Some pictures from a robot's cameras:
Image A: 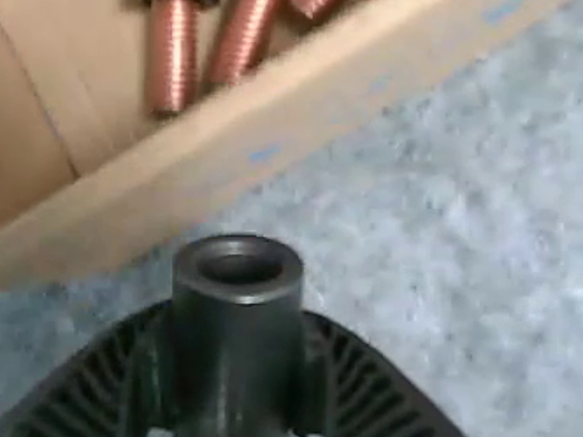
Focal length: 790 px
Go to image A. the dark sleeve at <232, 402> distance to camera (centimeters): 11
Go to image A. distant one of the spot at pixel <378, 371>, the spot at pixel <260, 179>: spot at pixel <260, 179>
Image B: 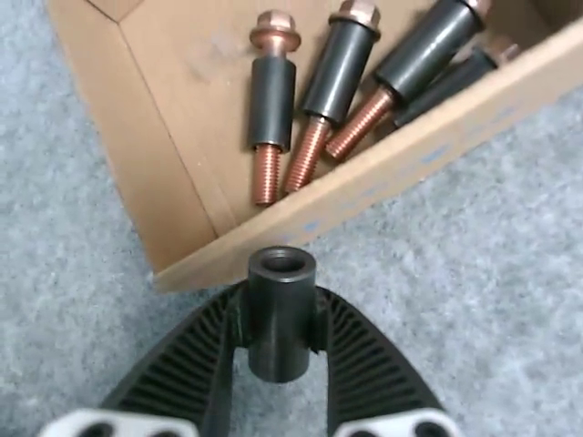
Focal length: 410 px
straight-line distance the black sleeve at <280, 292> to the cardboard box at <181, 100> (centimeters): 12
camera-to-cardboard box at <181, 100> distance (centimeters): 19
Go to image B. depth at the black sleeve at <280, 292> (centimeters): 11
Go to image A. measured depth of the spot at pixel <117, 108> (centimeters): 17
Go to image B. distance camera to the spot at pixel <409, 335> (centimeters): 15
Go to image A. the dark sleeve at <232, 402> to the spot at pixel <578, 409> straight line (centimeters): 6
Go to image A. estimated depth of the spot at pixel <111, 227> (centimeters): 13
